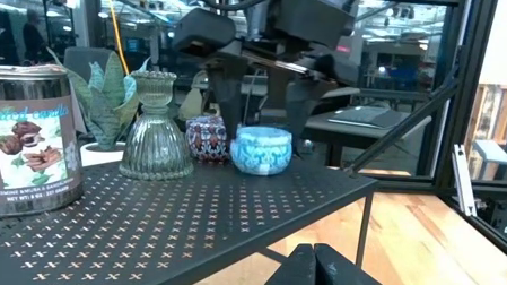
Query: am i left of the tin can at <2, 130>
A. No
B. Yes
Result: A
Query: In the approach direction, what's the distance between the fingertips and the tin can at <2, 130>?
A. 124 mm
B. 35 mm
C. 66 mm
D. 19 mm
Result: A
